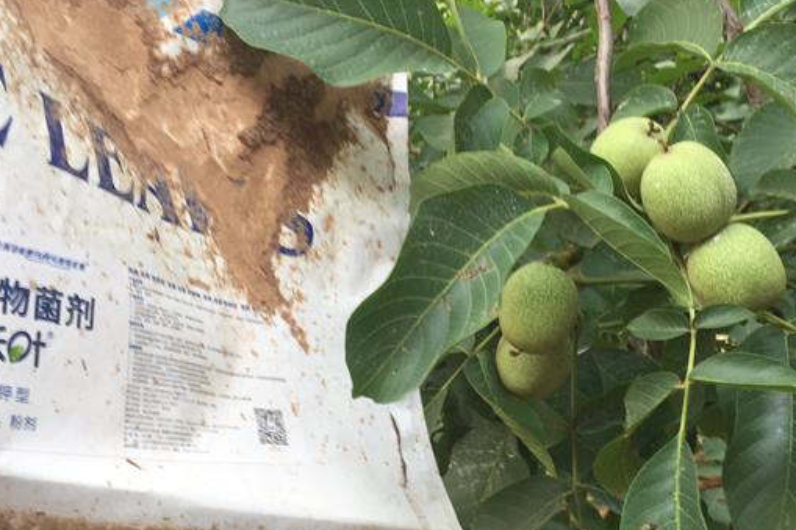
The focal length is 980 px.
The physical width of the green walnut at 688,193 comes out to 4 cm.
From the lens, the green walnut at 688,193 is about 46 cm away.
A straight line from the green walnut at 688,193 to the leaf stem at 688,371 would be 9 cm long.
